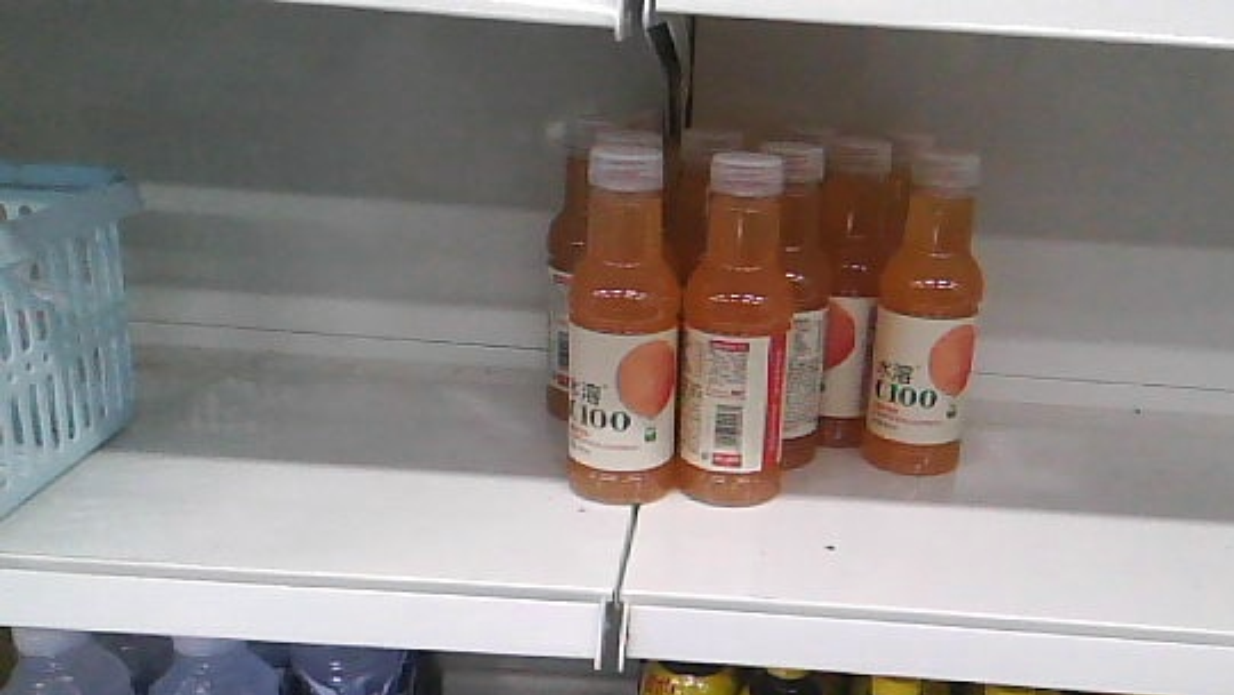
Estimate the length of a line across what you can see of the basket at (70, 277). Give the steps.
Actual size ≈ 18.1 cm
Edge pixels: (70, 168), (70, 467)
Size in the image = 467 - 168 = 299 px
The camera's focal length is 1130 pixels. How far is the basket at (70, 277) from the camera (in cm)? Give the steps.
Depth = focal length × actual size / size in the image = 1130 × 18.1 / 299 = 68.4 cm
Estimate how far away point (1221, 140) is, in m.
0.79
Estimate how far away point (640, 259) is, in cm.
61.1
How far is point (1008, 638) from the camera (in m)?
0.56
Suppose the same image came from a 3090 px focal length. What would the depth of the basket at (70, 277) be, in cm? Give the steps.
Depth = focal length × actual size / size in the image = 3090 × 18.1 / 299 = 187.1 cm
